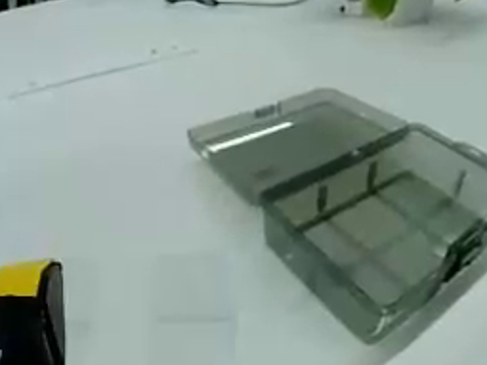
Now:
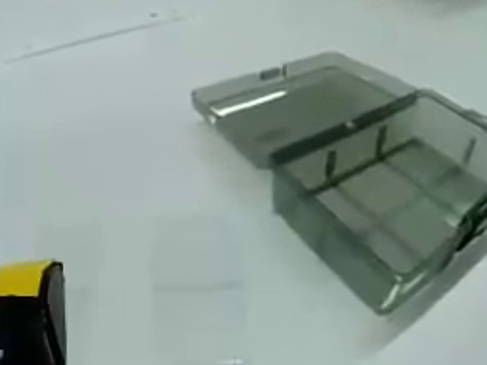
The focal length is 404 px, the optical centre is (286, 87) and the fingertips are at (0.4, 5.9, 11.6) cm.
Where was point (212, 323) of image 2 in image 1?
[205, 352]
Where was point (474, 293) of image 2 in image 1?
[461, 321]
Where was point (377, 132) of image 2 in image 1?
[367, 167]
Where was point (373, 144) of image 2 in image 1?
[364, 178]
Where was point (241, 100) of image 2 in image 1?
[235, 136]
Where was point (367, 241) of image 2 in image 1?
[353, 276]
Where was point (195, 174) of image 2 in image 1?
[190, 212]
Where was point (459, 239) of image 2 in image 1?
[445, 271]
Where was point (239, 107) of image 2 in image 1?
[233, 143]
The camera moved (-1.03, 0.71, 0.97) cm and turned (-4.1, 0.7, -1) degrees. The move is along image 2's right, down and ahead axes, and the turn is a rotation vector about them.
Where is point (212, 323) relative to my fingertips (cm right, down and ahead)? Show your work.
Match in image 1: (205, 352)
Lens distortion: too large to triangulate
Depth ≈ 18.7 cm
Right of the camera ≈ -4.0 cm
Down from the camera ≈ 12.6 cm
Offset = (right, down, depth) - fingertips = (-4.0, 12.6, 18.7) - (0.4, 5.9, 11.6) = (-4.4, 6.7, 7.1) cm
Would the fingertips close on that exact spot? no
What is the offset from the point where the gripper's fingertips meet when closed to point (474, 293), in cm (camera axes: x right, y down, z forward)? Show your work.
Match in image 1: (461, 321)
Lens distortion: significant, but it mostly cancels in the depth
With the camera's turn undone = (461, 321) rotated by (4.1, -0.7, 1) degrees = (445, 286)
Disparity in x = 445 - 474 = -29 px
Pixels from centre = 445 - 286 = 159 px
Depth = (focal length × move right - pixels from centre × move ahead) / disparity = (404 × (-1.03) - 159 × 0.97) / (-29) = (-416.12 - 154.23) / (-29) = -570.35 / (-29) = 19.7 cm
Right of the camera ≈ 11.1 cm
Down from the camera ≈ 12.1 cm
Offset = (right, down, depth) - fingertips = (11.1, 12.1, 19.7) - (0.4, 5.9, 11.6) = (10.7, 6.2, 8.1) cm
Would the fingertips close on that exact spot? no
